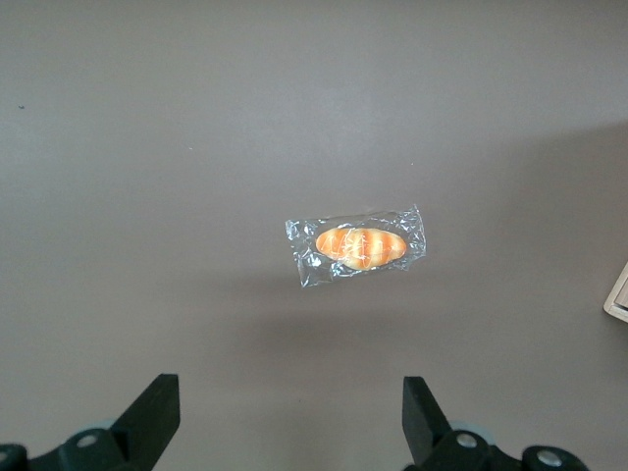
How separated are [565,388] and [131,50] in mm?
835

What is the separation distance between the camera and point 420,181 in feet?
1.854

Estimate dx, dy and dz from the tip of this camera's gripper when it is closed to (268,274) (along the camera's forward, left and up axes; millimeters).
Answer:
(415, 61, 1)

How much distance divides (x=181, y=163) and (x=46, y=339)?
0.353m

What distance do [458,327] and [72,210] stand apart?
61.7cm

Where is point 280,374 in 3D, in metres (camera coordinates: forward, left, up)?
(0.597, 0.058, -0.210)

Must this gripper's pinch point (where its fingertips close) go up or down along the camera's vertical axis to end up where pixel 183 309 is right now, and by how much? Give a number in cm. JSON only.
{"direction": "down", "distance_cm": 5.4}

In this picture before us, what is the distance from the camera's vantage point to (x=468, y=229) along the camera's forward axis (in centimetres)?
57.4

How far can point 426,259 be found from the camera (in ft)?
1.892

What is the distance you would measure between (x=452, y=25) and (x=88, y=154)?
22.07 inches

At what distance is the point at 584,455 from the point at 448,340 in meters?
0.299

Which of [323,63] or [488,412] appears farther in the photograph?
[488,412]

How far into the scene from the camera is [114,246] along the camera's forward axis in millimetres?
578

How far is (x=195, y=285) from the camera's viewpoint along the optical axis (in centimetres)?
58.2

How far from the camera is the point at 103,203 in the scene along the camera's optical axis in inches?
22.46

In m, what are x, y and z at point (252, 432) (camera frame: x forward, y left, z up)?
(0.610, 0.103, -0.309)

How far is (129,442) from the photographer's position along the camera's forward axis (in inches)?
4.37

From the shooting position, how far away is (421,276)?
0.579 meters

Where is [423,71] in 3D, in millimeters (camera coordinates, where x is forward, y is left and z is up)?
(544, -153, 243)

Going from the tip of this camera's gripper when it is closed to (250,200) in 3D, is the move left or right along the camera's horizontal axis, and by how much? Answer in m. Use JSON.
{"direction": "left", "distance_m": 0.086}

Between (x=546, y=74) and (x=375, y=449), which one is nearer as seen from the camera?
(x=546, y=74)

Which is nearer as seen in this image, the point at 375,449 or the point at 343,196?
the point at 343,196

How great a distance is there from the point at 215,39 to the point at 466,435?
58.4 cm

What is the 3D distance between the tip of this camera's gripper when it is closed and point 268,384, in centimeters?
47.3

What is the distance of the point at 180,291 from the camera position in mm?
584
